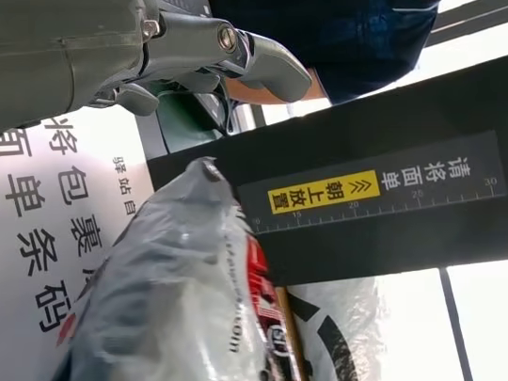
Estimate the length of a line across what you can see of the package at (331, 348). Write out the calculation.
Real span ~ 8.1 cm
Edge pixels: (303, 352), (382, 343)
Span in the image = sqrt((382 - 303)**2 + (352 - 343)**2) = 80 px
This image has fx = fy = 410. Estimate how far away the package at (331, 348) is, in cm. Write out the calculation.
Distance from the camera = focal length * real span / span in the image = 410 * 8.1 / 80 = 41.5 cm
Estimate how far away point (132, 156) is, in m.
0.377
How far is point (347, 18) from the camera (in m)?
0.810
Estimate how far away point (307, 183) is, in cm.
33.1
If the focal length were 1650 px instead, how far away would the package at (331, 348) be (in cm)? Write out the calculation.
Distance from the camera = focal length * real span / span in the image = 1650 * 8.1 / 80 = 167.1 cm
